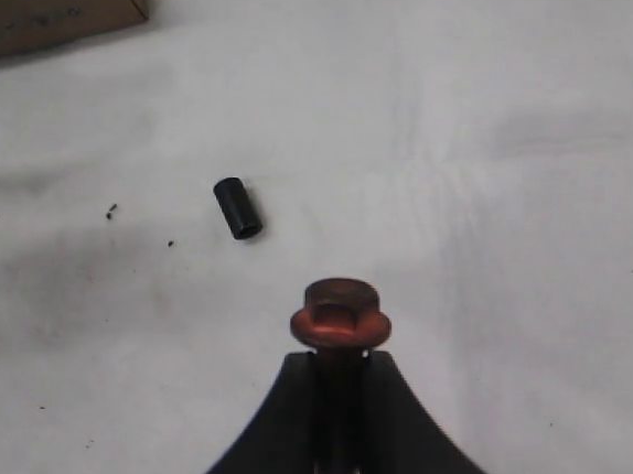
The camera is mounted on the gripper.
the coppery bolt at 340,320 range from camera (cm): 10.0
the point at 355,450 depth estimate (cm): 10.3
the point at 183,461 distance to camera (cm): 28.9
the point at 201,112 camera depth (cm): 34.6
